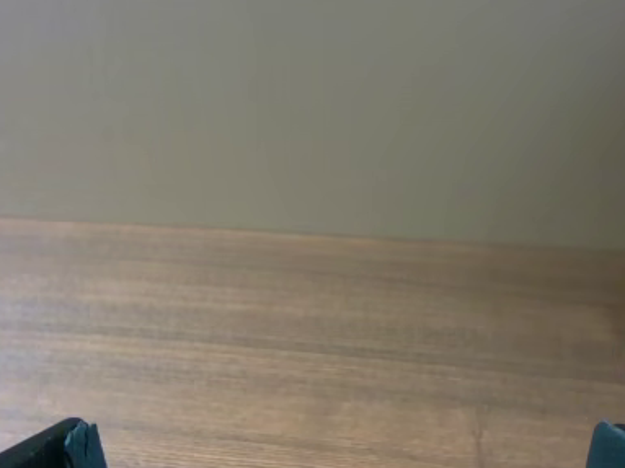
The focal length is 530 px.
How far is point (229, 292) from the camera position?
50.9 centimetres

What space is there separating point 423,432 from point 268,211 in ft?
1.154

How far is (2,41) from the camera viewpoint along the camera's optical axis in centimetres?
58.4

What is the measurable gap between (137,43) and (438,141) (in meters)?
0.329

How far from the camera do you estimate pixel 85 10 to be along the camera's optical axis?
55.6 cm

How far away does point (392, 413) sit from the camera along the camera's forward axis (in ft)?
1.179

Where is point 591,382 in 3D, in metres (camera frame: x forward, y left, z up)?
(0.385, -0.213, -0.113)

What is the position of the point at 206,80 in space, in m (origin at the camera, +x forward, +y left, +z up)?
(0.571, 0.111, 0.161)

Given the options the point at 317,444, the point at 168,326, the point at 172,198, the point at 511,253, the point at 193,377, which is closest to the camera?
the point at 317,444

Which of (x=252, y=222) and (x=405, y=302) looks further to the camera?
(x=252, y=222)

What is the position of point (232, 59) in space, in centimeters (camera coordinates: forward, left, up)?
(55.8, 8.1, 17.9)

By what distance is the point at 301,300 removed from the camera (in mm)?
496

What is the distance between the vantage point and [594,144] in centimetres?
54.6

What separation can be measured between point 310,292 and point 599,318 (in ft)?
0.881

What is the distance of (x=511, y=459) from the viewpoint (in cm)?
31.9

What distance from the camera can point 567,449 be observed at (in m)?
0.325

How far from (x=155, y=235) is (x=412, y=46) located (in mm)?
356

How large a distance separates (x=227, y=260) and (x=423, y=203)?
228 mm

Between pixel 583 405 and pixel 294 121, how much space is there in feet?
1.275

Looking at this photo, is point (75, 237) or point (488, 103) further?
point (75, 237)

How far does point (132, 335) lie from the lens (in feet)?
1.470

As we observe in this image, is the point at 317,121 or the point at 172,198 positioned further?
the point at 172,198

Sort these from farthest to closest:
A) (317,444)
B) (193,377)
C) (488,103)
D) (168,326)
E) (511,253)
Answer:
1. (511,253)
2. (488,103)
3. (168,326)
4. (193,377)
5. (317,444)
